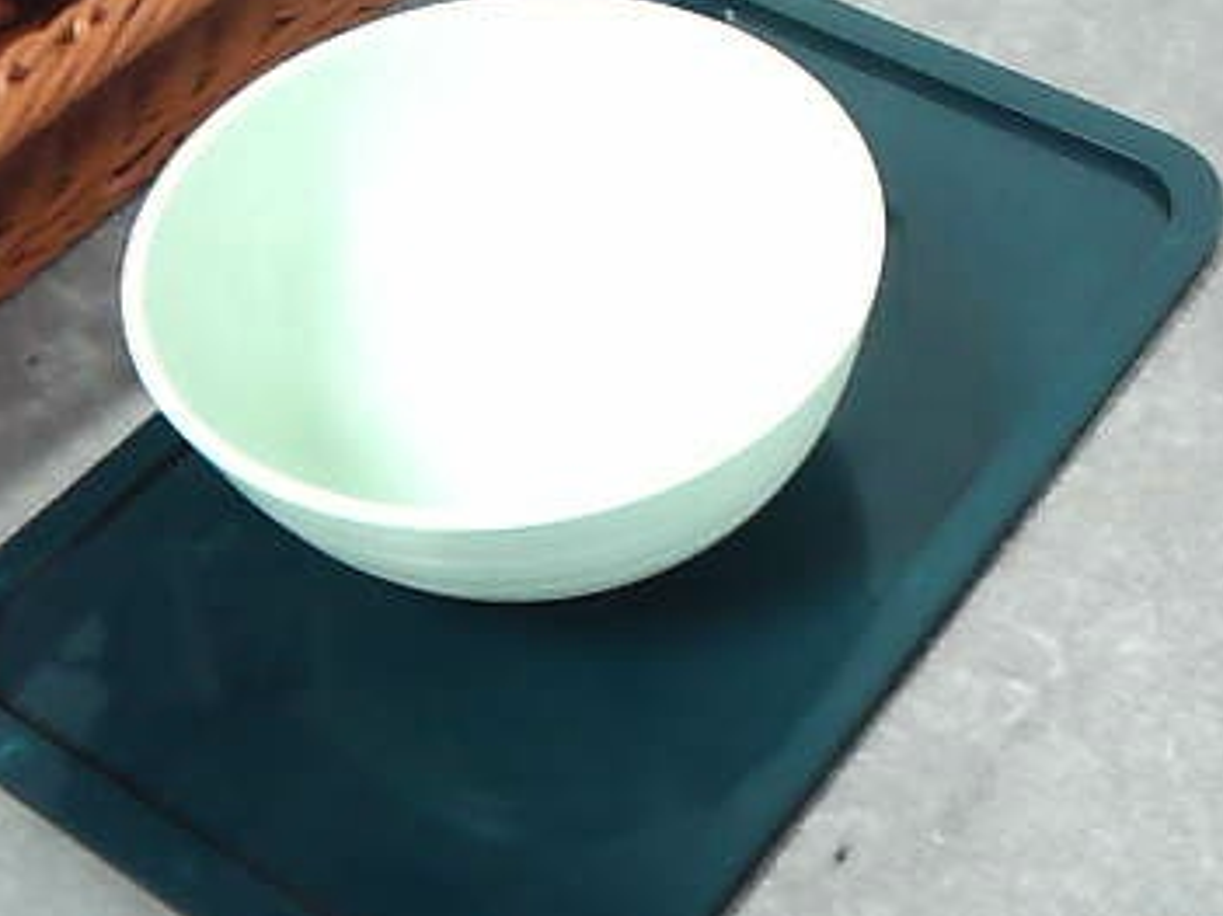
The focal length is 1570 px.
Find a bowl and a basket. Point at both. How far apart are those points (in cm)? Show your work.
Bowl: at (500, 290), depth ≈ 33.1 cm
Basket: at (43, 123), depth ≈ 31.4 cm
Difference in the image plane ≈ 9.1 cm
Depth difference = 33.1 - 31.4 = 1.7 cm
Straight-line distance = sqrt(difference in the image plane^2 + depth difference^2) = sqrt(9.1^2 + 1.7^2) = 9.3 cm
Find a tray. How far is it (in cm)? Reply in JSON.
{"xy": [468, 820], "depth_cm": 28.8}
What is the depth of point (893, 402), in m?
0.339
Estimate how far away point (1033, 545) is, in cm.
32.3
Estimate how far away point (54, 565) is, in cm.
31.8
